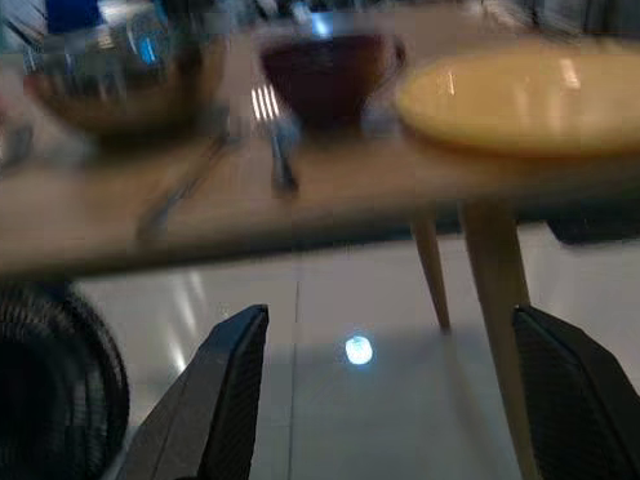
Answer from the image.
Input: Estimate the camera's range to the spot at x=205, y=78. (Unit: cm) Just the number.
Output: 43
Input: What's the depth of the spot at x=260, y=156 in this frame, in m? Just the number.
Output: 0.38
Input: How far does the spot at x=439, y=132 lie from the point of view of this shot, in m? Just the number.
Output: 0.34
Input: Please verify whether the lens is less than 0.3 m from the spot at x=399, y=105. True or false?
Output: false
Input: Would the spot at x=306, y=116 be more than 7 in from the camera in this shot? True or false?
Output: true
